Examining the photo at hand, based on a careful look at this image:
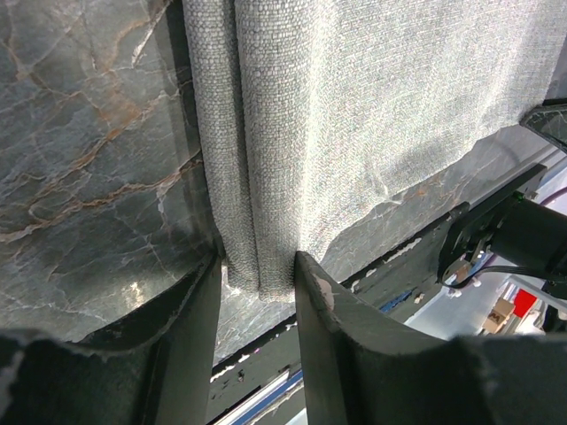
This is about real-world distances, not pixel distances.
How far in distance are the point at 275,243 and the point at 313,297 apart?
0.151 feet

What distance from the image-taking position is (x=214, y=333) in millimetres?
127

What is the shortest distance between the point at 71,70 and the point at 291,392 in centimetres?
24.2

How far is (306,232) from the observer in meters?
0.175

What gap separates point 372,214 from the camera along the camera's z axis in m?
0.225

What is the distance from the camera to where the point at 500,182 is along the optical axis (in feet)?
1.258

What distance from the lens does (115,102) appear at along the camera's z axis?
0.095 m

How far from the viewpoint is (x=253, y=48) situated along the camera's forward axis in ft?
0.341

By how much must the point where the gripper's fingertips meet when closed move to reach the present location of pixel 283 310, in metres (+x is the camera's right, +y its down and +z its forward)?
(0.011, 0.034, 0.060)

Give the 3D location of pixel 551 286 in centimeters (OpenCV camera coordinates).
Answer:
(24.1, 6.7, 35.8)

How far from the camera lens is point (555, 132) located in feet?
0.849

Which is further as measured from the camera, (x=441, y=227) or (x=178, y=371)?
(x=441, y=227)

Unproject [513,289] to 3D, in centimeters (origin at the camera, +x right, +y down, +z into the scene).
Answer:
(45.9, 15.4, 79.2)

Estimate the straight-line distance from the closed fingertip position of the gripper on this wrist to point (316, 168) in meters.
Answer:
0.047

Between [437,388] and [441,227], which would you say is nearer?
[437,388]

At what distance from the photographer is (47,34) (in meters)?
0.079

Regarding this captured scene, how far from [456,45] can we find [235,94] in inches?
5.44

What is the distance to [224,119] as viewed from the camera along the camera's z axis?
0.374 ft

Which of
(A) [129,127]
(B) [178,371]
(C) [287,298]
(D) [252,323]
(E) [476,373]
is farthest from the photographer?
(D) [252,323]

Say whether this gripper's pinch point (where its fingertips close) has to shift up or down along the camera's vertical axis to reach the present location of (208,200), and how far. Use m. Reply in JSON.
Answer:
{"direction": "up", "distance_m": 0.023}

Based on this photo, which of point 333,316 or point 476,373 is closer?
point 476,373

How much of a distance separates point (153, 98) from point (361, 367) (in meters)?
0.086

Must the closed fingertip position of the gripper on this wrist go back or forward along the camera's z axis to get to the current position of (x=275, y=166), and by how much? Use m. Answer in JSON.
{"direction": "back", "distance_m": 0.023}

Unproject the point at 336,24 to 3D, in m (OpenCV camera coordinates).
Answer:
(0.018, -0.064, 0.131)

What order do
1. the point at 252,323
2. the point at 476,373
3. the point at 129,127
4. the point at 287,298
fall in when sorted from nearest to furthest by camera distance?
the point at 476,373 → the point at 129,127 → the point at 287,298 → the point at 252,323

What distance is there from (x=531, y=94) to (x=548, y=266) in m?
0.172

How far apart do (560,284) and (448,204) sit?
140 millimetres
